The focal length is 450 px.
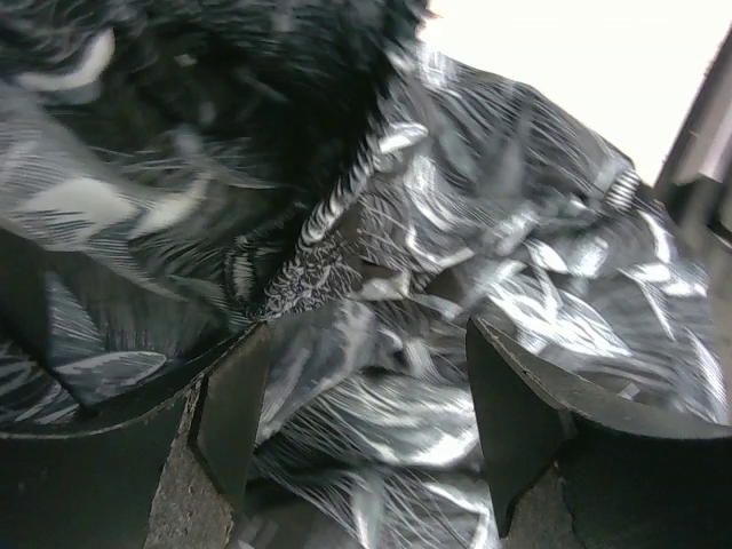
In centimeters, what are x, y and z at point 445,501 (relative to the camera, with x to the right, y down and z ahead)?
(2.9, 8.8, 17.5)

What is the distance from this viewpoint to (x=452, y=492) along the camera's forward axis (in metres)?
0.176

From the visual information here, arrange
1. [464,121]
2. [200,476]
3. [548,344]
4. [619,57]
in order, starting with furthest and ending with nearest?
[619,57] > [548,344] > [464,121] > [200,476]

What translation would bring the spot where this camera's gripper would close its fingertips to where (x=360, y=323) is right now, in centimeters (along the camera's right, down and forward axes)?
(-0.3, -0.1, 1.6)

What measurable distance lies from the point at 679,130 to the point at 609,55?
59 mm

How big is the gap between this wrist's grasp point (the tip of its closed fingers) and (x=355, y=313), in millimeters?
18

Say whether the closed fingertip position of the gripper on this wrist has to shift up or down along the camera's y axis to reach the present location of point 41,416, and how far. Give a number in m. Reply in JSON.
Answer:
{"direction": "down", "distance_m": 0.029}

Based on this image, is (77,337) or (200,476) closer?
(200,476)

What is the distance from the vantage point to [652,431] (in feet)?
0.190

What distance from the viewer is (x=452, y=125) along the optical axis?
0.613 feet

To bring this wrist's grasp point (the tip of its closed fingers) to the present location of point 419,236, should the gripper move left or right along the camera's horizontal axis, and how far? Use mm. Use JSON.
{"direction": "right", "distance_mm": 20}

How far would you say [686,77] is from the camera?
0.248 meters

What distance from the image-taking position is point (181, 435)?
81 millimetres

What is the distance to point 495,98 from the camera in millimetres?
188

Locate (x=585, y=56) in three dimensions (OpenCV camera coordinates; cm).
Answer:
(11.3, -11.7, 23.7)

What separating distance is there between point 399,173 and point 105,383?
12.7 centimetres

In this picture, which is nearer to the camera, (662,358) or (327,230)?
(327,230)

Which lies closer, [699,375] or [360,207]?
[360,207]

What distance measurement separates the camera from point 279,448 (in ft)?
0.488

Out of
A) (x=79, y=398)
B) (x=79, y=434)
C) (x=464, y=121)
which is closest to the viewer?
(x=79, y=434)

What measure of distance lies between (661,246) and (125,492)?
0.768 ft

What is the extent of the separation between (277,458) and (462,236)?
10.8cm

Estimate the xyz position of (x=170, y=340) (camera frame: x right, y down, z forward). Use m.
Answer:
(-0.067, 0.021, 0.149)

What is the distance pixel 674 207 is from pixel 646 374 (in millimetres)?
95

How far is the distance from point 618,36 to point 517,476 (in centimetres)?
24.8

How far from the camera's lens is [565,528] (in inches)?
2.98

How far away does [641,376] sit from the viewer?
0.229 m
